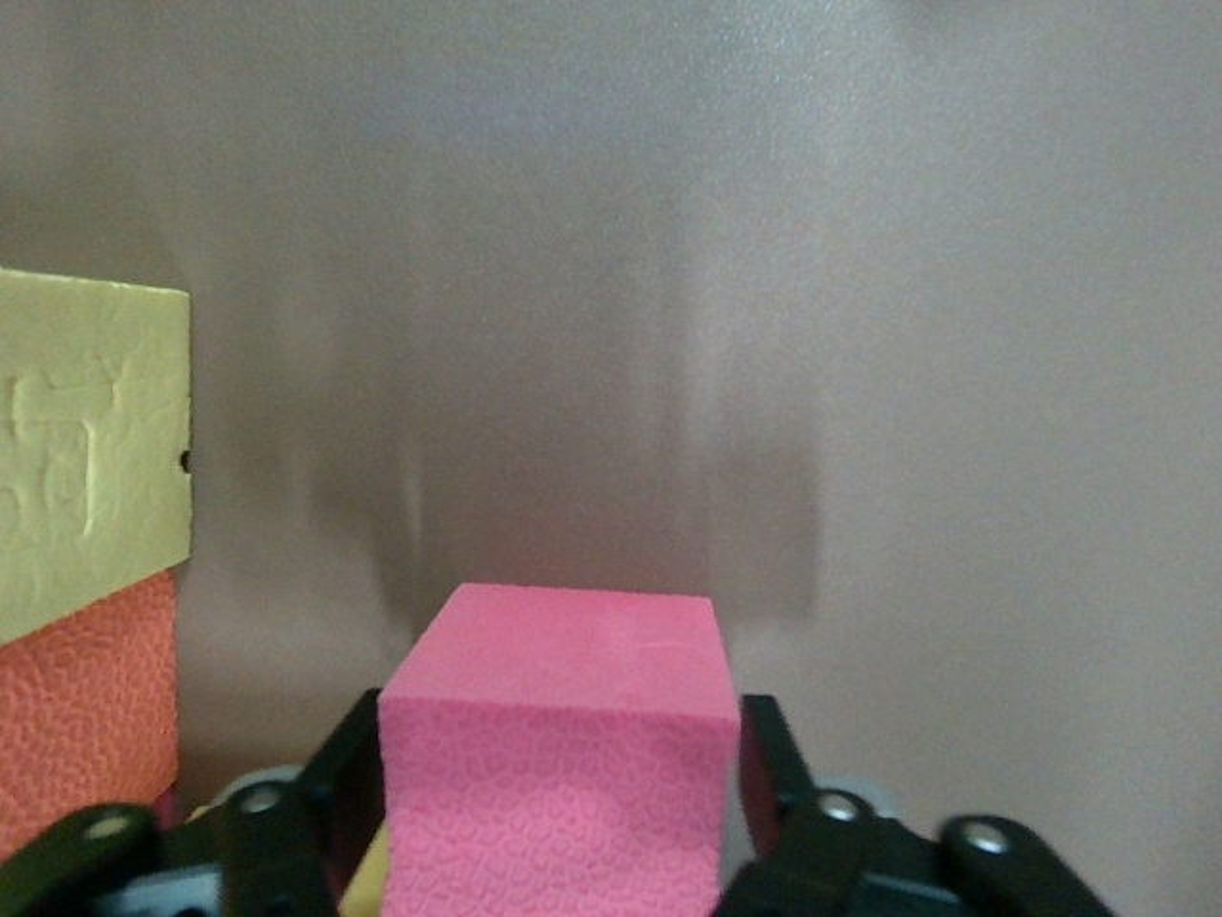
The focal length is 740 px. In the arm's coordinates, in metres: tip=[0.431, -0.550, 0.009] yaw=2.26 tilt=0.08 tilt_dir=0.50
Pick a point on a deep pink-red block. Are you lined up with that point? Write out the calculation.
Deep pink-red block: at (554, 726)
Going straight down, the gripper lands at: (570, 746)
Gap right in the picture ≈ 0.001 m
Gap up in the picture ≈ 0.024 m
Picture right, in the arm's axes = (cos(yaw), sin(yaw)) = (cos(2.26), sin(2.26)) = (-0.636, 0.772)
Picture up, in the arm's axes = (-sin(yaw), cos(yaw)) = (-0.772, -0.636)
Move = gap right × picture right + gap up × picture up = 0.001 × (-0.636, 0.772) + 0.024 × (-0.772, -0.636) = (-0.019, -0.014) m
Goal = tip + move = (0.431, -0.550) + (-0.019, -0.014) = (0.412, -0.564) m
Distance to move = √((-0.019)² + (-0.014)²) = 0.024 m
Lined up (within 0.02 m)? 0.024 ≥ 0.02, so no
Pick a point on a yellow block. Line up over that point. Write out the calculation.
Yellow block: at (86, 449)
Going straight down, the gripper lands at: (570, 746)
Gap right in the picture ≈ -0.088 m
Gap up in the picture ≈ 0.071 m
Picture right, in the arm's axes = (cos(yaw), sin(yaw)) = (cos(2.26), sin(2.26)) = (-0.636, 0.772)
Picture up, in the arm's axes = (-sin(yaw), cos(yaw)) = (-0.772, -0.636)
Move = gap right × picture right + gap up × picture up = -0.088 × (-0.636, 0.772) + 0.071 × (-0.772, -0.636) = (0.001, -0.113) m
Goal = tip + move = (0.431, -0.550) + (0.001, -0.113) = (0.432, -0.663) m
Distance to move = √(0.001² + (-0.113)²) = 0.113 m
Lined up before the move (within 0.02 m)? 0.113 ≥ 0.02, so no
